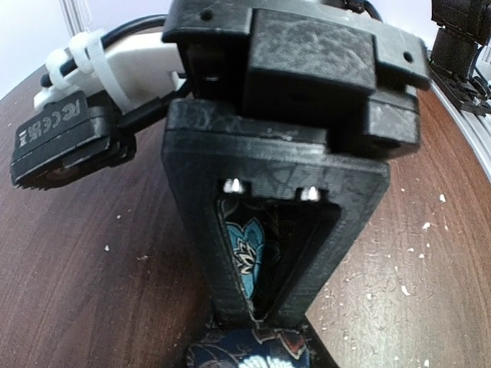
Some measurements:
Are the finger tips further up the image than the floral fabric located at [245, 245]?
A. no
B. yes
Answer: A
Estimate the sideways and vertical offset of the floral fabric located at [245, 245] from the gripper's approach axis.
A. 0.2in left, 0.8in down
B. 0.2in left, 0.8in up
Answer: B
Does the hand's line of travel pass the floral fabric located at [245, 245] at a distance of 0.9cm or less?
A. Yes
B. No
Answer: B
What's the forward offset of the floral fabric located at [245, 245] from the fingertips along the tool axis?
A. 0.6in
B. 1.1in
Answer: B
